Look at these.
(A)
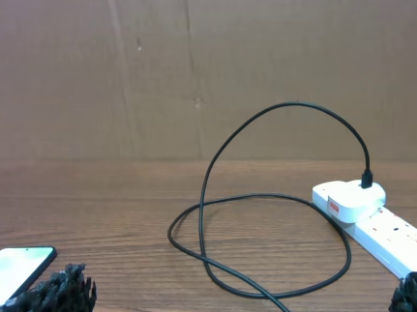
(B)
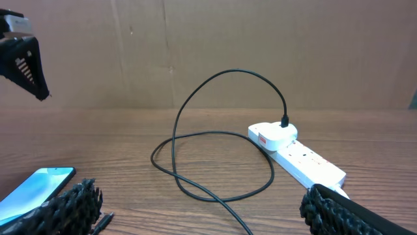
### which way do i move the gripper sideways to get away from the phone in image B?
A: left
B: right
B

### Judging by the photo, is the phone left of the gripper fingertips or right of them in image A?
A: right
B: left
B

